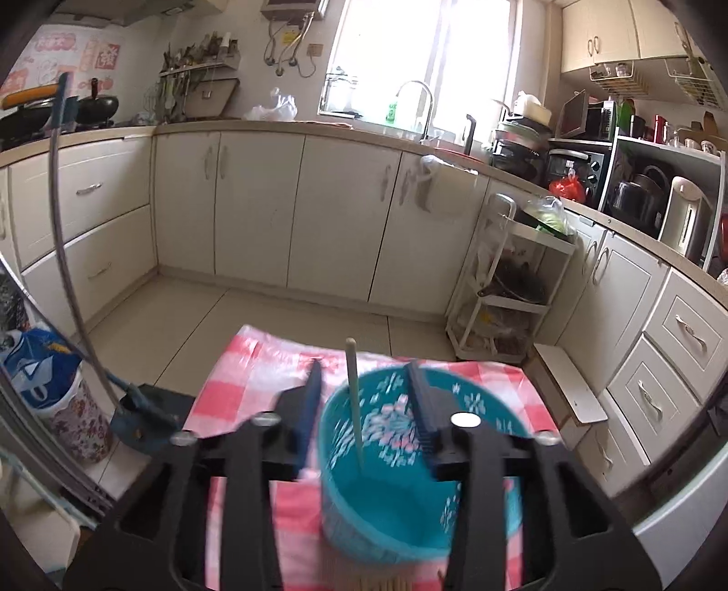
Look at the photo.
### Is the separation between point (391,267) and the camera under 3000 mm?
Yes.

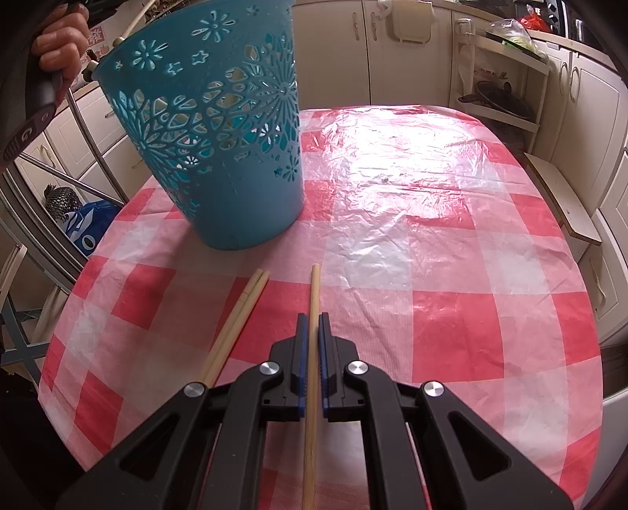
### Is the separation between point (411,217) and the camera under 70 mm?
No.

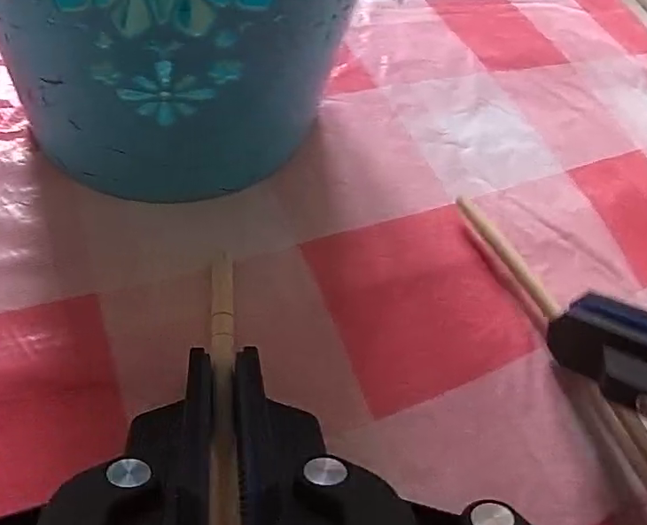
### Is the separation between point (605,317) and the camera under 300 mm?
Yes.

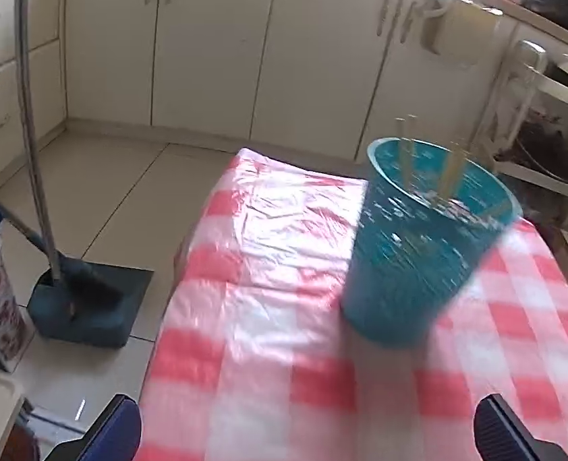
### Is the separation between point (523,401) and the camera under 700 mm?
Yes.

